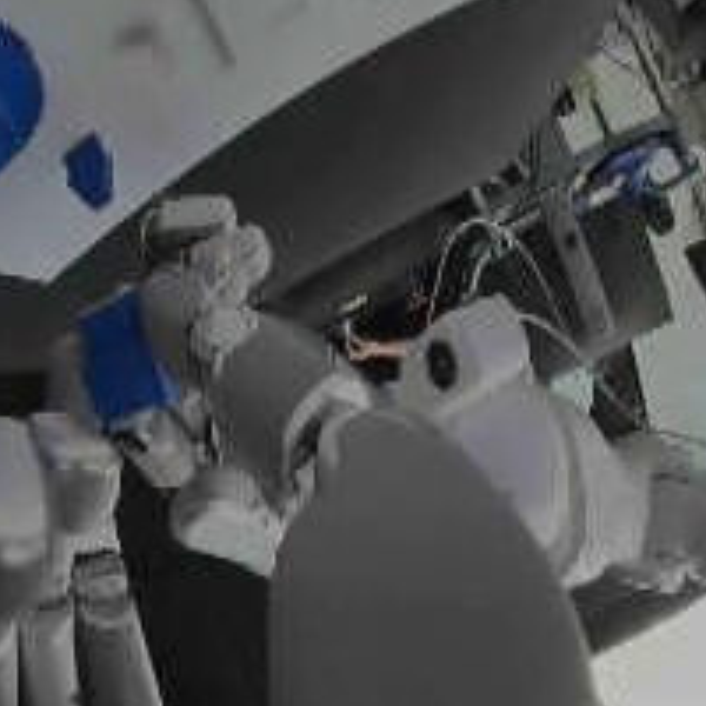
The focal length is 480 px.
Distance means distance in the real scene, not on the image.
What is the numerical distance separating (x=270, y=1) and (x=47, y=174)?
4.67 inches

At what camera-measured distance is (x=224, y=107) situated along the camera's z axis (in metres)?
0.235

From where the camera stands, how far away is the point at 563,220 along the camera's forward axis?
4.134 ft

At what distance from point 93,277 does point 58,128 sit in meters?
0.173

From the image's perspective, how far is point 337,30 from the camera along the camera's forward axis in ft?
0.737

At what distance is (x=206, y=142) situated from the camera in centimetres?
25.4

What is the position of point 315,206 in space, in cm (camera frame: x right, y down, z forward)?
(-3.1, -11.1, 45.4)

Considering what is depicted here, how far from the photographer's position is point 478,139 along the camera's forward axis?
0.499 metres

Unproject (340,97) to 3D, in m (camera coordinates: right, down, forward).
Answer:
(-0.001, -0.129, 0.298)

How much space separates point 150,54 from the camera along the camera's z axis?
17.1cm

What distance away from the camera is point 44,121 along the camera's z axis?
0.160 metres

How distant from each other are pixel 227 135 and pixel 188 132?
0.098 feet

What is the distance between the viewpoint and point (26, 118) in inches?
5.21

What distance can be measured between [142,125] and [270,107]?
0.254ft

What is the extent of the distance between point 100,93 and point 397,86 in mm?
209

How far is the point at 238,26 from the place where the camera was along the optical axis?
0.184 meters

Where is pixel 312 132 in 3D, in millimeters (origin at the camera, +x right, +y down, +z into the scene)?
(-21, -120, 321)
